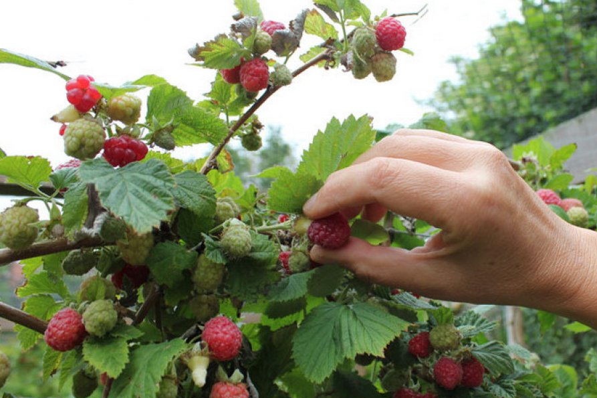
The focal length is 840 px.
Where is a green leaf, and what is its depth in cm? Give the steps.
Location: (341, 337)
Edge pixels: (294, 354), (398, 318)
Apparent size = √((398 − 294)² + (354 − 318)²) = 110 px
Physical size ≈ 5.7 cm
Depth = focal length × physical size ÷ apparent size = 840 × 5.7 ÷ 110 = 43.5 cm
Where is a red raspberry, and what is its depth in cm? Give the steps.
Location: (222, 338)
Edge pixels: (214, 318), (230, 358)
Apparent size = √((230 − 214)² + (358 − 318)²) = 43 px
Physical size ≈ 2.1 cm
Depth = focal length × physical size ÷ apparent size = 840 × 2.1 ÷ 43 = 41.0 cm
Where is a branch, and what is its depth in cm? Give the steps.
Location: (254, 108)
Edge pixels: (200, 170), (328, 49)
Apparent size = √((328 − 200)² + (170 − 49)²) = 176 px
Physical size ≈ 10.1 cm
Depth = focal length × physical size ÷ apparent size = 840 × 10.1 ÷ 176 = 48.2 cm
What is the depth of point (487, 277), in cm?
45.4
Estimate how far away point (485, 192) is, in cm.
42.0
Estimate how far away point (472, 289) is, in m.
0.461
